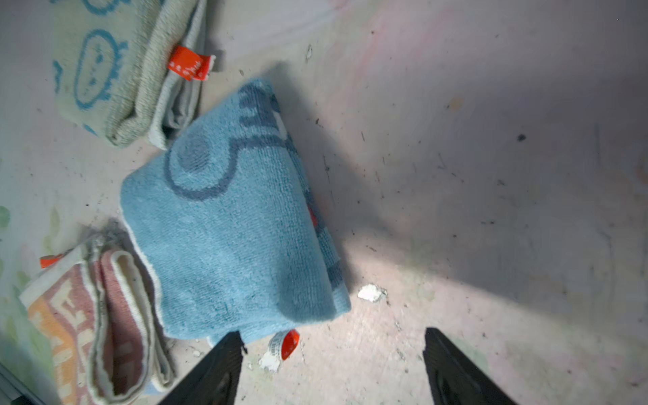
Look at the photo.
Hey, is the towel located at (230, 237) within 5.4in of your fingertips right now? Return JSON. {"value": true}
